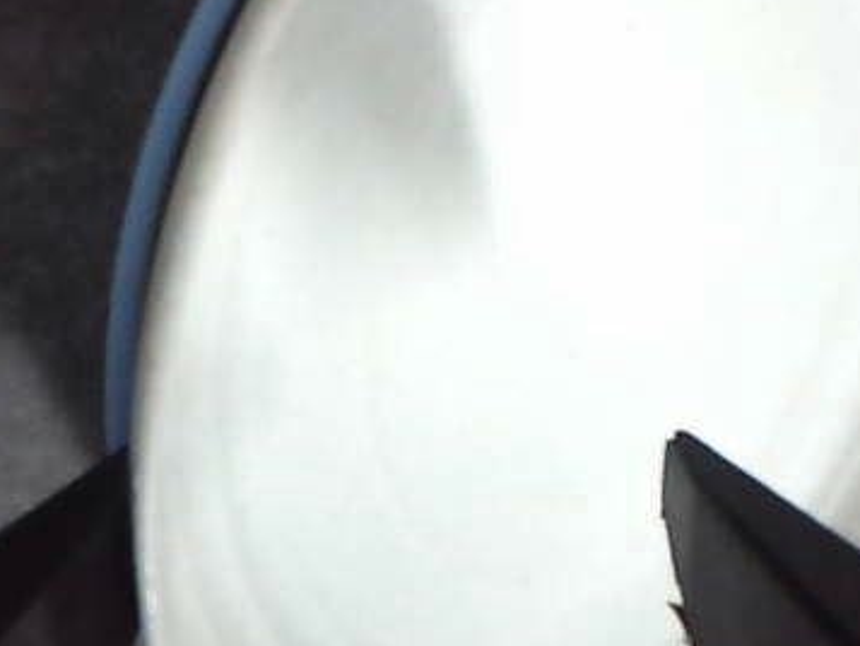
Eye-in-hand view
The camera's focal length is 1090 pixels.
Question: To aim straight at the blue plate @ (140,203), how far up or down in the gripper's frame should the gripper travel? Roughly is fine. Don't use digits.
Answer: two centimetres up

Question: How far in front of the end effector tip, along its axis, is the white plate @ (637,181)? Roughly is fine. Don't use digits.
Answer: five centimetres

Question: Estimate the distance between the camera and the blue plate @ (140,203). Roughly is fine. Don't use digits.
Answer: fourteen centimetres

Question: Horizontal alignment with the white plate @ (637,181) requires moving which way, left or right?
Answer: right

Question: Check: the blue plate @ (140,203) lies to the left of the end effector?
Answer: yes

